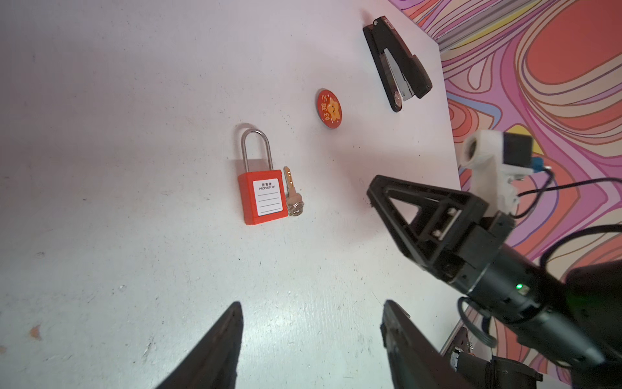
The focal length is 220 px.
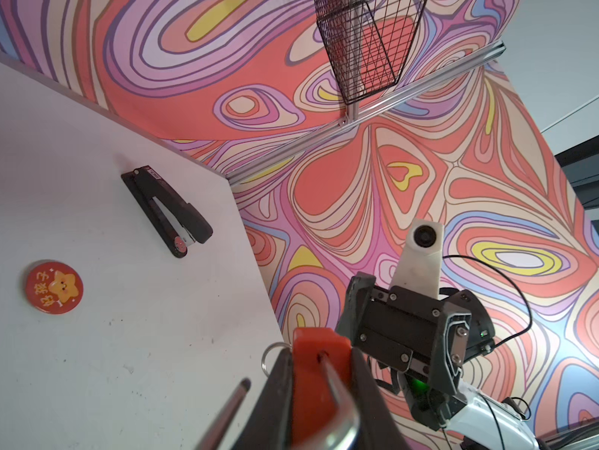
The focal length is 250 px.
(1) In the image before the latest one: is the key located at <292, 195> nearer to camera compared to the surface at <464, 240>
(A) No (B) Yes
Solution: A
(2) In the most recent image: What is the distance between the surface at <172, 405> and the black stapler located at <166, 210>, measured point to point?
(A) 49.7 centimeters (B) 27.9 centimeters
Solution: B
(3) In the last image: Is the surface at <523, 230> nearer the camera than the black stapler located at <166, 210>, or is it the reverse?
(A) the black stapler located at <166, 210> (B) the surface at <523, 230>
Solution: A
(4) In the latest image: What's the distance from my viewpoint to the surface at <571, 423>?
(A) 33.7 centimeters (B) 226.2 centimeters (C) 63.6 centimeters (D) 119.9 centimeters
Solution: C
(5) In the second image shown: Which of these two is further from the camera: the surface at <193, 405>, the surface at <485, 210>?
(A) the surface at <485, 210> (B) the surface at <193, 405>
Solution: A
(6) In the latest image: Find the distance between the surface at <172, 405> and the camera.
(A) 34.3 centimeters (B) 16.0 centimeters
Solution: A
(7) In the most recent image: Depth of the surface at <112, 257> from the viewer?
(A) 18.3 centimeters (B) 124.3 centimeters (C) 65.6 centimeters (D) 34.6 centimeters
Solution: D
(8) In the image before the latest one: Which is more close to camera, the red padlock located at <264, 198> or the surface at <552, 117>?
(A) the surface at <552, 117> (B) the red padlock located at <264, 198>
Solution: B
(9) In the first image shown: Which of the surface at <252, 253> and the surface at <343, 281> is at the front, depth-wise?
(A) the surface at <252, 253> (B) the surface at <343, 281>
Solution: A
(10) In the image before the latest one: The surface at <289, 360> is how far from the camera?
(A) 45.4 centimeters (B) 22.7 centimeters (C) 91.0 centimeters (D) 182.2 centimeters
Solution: B
